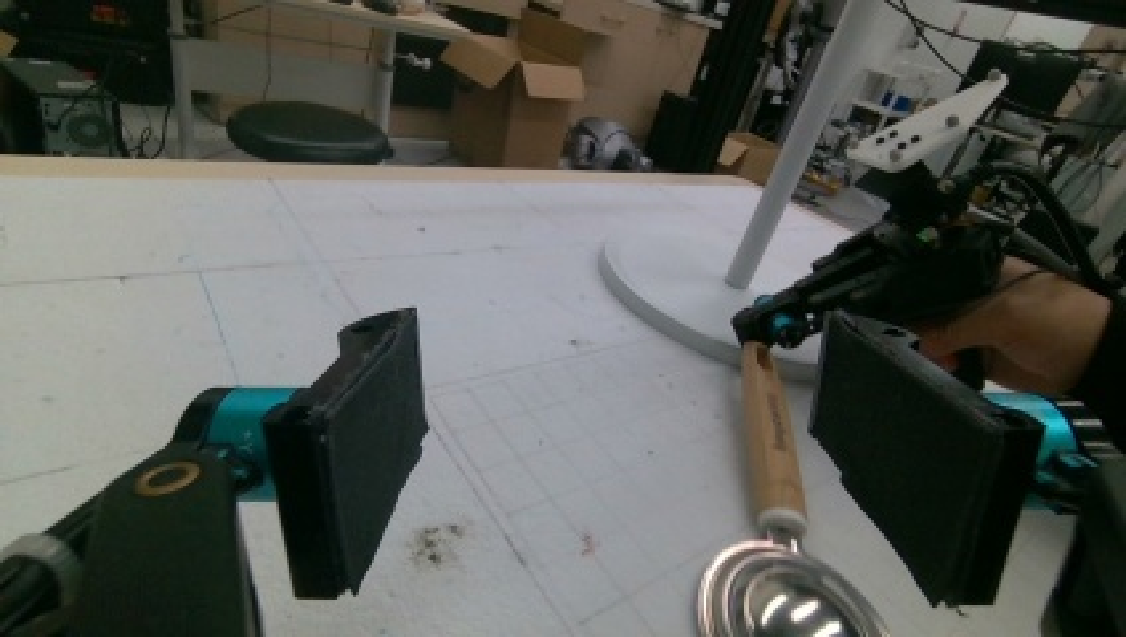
I want to know how far the wooden handle at <776, 471> is from the camera.
Answer:
approximately 0.248 metres
How wide do my fingers need to spread to hold the wooden handle at <776, 471>?
Answer:
approximately 0.019 metres
